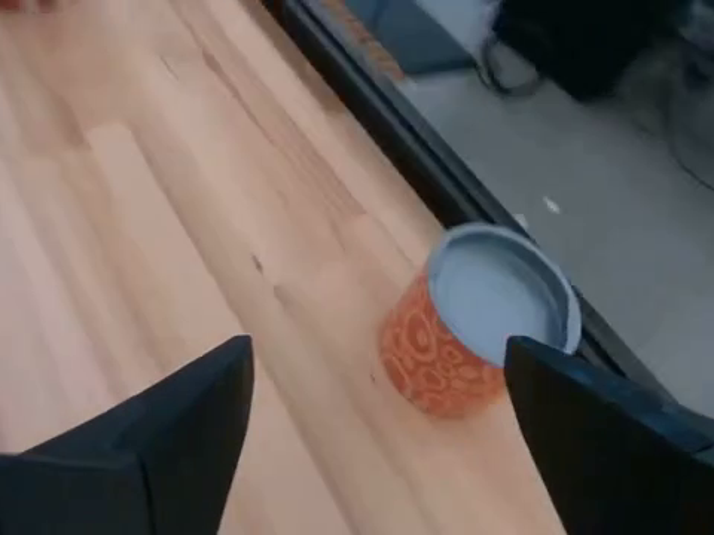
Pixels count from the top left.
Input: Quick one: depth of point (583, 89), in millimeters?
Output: 2056mm
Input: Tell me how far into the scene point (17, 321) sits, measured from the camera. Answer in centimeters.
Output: 19.3cm
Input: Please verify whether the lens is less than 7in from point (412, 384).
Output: No
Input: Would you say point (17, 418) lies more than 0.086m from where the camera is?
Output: Yes
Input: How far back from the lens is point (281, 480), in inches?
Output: 7.5in
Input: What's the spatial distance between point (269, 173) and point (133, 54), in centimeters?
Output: 12.8cm
